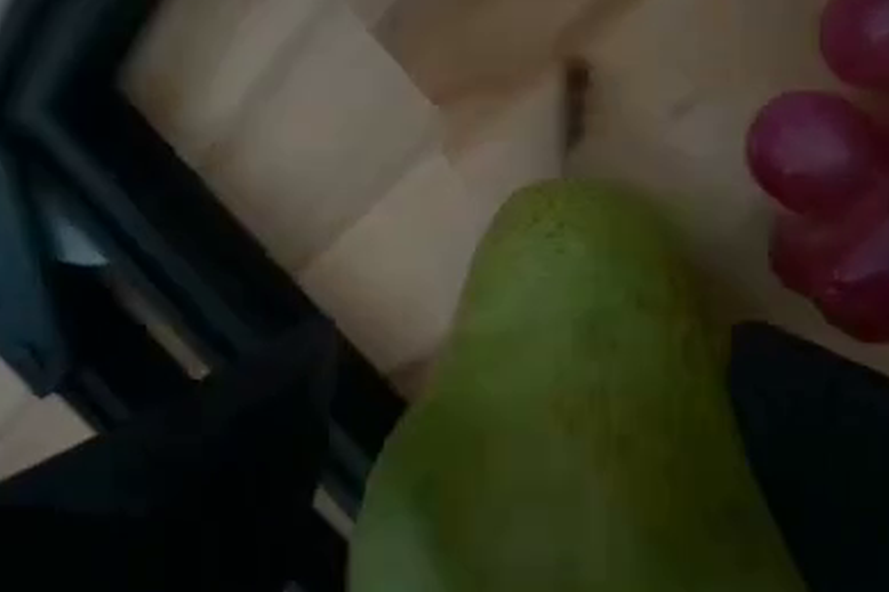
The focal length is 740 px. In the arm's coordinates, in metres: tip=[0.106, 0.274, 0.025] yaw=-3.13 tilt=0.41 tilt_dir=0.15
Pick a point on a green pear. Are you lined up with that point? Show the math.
Green pear: pixel (579, 430)
Where the gripper would land: (548, 360)
Error right in the picture ≈ 0.009 m
Error up in the picture ≈ 0.002 m
Picture right, in the arm's axes = (cos(yaw), sin(yaw)) = (cos(-3.13), sin(-3.13)) = (-1.000, -0.012)
Picture up, in the arm's axes = (-sin(yaw), cos(yaw)) = (0.012, -1.000)
Move = error right * picture right + error up * picture up = 0.009 * (-1.000, -0.012) + 0.002 * (0.012, -1.000) = (-0.009, -0.002) m
New position = tip + move = (0.106, 0.274) + (-0.009, -0.002) = (0.097, 0.272) m
Distance to move = sqrt((-0.009)^2 + (-0.002)^2) = 0.009 m
Lined up (within 0.02 m)? 0.009 < 0.02, so yes
